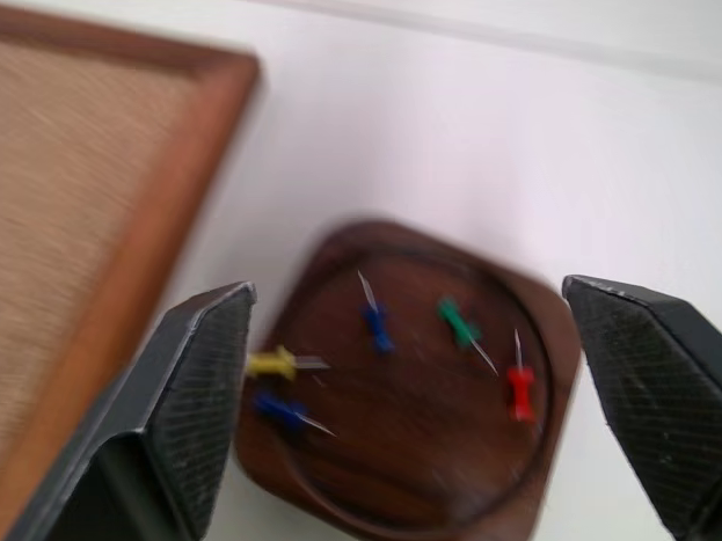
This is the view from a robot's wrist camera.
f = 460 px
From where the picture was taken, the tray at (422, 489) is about 5 inches away.
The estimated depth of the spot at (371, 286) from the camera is 6 inches.
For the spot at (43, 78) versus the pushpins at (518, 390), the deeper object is the spot at (43, 78).
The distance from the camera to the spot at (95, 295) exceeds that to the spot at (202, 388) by 3 inches.
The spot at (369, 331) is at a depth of 6 inches.
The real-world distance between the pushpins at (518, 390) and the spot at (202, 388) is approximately 4 inches.
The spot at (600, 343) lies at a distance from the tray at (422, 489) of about 3 inches.
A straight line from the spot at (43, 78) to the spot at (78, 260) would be 4 inches long.
